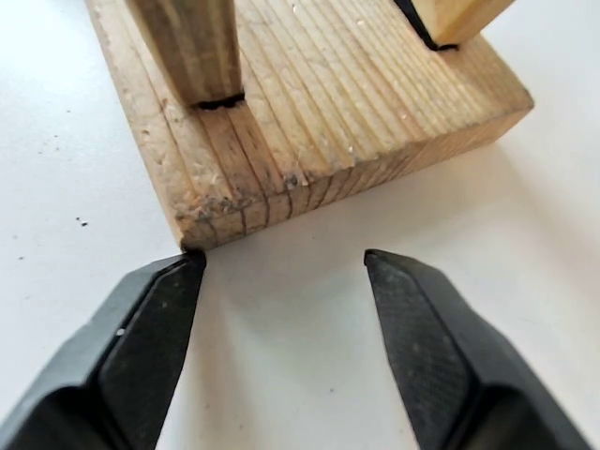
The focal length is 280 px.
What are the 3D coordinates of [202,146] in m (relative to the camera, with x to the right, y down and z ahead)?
(-0.028, -0.029, 0.088)

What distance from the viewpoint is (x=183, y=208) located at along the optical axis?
0.08 m

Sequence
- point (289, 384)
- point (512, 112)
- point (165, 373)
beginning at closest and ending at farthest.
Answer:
point (165, 373) → point (289, 384) → point (512, 112)

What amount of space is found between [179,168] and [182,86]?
0.080 feet

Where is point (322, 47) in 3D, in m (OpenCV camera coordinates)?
(0.012, -0.077, 0.113)

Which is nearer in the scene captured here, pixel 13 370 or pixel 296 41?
pixel 13 370

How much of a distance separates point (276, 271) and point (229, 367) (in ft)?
0.11

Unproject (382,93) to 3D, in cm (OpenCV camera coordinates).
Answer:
(3.4, -5.7, 11.0)

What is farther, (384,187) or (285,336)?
(384,187)

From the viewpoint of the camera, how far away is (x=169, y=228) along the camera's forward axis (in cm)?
10.2

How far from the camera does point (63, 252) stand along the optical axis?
0.10m

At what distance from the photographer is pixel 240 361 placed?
3.62 inches

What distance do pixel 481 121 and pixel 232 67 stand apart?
9.9 centimetres

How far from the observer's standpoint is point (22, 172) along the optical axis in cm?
10.1

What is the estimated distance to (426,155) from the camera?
0.394 feet

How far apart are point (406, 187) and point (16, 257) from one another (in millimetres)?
149

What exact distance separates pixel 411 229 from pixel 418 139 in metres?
0.04

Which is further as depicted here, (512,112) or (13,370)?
(512,112)

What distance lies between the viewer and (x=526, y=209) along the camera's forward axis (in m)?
0.13

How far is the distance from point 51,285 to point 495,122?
0.588ft

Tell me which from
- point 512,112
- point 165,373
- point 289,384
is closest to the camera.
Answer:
point 165,373

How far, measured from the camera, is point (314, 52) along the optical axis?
0.11m

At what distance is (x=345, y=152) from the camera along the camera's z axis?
3.80 inches
